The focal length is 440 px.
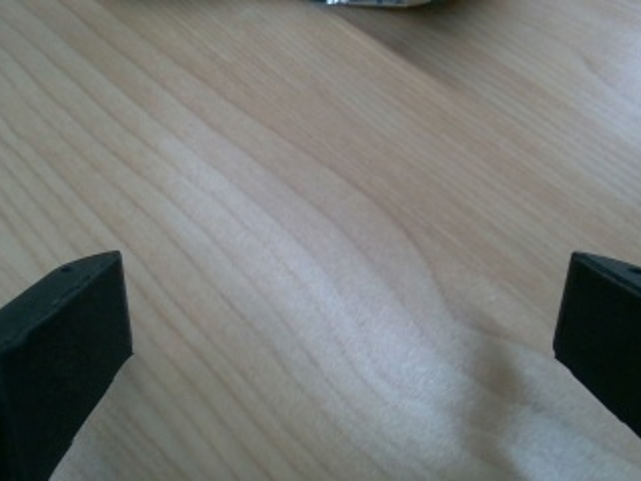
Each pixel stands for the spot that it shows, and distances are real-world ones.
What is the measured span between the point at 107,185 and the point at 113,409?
6.6cm

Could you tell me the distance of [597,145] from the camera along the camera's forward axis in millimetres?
142

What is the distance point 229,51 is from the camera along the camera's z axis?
156 millimetres

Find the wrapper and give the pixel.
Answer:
[379, 3]

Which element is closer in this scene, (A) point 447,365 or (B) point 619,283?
(B) point 619,283

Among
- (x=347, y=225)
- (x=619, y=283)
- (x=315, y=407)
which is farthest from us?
(x=347, y=225)

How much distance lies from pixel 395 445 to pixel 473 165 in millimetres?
85

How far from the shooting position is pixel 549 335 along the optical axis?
0.12 metres

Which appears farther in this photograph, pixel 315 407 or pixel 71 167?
pixel 71 167

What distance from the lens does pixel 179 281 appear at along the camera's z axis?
12.0 centimetres

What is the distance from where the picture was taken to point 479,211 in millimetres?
131

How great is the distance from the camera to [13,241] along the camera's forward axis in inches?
4.84

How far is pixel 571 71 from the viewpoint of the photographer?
15.6 centimetres

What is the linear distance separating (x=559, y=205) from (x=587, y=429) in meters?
0.06

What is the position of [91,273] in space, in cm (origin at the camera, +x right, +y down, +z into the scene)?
(-4.0, 0.6, 7.4)

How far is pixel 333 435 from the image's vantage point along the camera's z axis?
0.10 meters

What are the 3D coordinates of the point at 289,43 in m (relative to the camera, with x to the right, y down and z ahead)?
(-0.012, -0.072, 0.158)

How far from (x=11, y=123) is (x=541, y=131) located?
0.576 ft
